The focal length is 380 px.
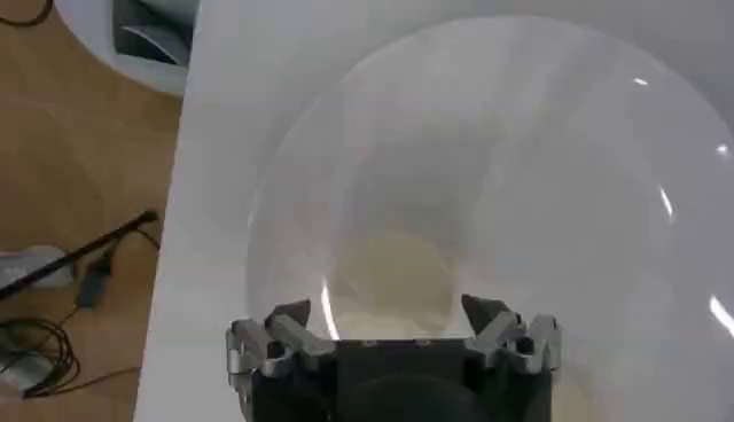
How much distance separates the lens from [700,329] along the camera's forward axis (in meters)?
0.233

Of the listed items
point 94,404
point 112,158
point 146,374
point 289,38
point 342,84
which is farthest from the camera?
point 94,404

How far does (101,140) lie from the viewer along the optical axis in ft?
3.417

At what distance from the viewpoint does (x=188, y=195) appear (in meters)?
0.254

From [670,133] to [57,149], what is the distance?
1366mm

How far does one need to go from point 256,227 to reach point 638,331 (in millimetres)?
256

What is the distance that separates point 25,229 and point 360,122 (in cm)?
133.7

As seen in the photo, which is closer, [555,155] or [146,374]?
[555,155]

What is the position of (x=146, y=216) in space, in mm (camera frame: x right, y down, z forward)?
(-626, -1, 1039)

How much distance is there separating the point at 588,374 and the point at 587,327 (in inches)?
1.32

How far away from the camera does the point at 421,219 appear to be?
0.797 feet

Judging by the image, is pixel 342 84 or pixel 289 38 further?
pixel 289 38

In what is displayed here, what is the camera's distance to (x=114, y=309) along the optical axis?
1.103m

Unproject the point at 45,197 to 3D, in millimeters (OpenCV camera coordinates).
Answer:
(-947, -54, 1077)

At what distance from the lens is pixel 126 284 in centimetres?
109.0

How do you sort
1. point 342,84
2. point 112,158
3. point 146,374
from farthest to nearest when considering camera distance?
1. point 112,158
2. point 146,374
3. point 342,84

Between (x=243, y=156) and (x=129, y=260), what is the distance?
1049 mm

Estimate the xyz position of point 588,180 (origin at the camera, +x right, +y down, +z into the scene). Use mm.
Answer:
(137, -22, 231)

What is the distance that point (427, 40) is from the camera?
0.695 feet

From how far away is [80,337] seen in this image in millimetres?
1122

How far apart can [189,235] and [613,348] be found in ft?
0.968

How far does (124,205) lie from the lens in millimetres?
1061

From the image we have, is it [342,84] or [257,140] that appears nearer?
[342,84]
